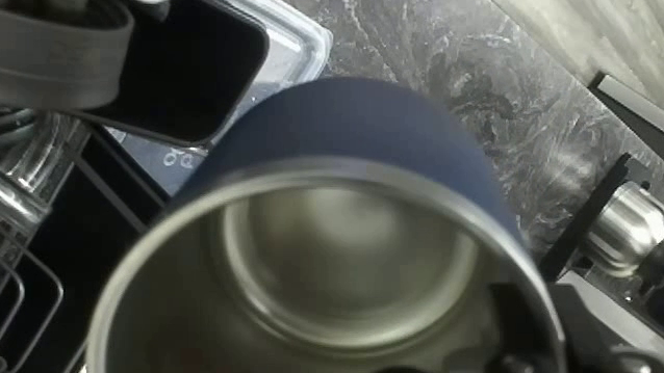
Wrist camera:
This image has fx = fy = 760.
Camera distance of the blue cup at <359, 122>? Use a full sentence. The blue cup at <359, 122> is at a depth of 0.154 m.
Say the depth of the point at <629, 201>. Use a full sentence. The depth at the point at <629, 201> is 1.363 m.
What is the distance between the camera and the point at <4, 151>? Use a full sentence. Measured from the camera, the point at <4, 151> is 0.382 m away.
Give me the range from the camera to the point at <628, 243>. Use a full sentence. Relative to the camera, the point at <628, 243> sits at a depth of 1.351 m.
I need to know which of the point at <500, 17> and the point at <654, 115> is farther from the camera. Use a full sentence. Of the point at <500, 17> and the point at <654, 115>, the camera is farther from the point at <654, 115>.
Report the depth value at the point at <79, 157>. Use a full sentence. The camera is separated from the point at <79, 157> by 0.405 m.
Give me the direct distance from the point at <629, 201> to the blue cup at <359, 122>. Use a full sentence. The 3D distance between the point at <629, 201> and the blue cup at <359, 122> comes to 1.325 m.
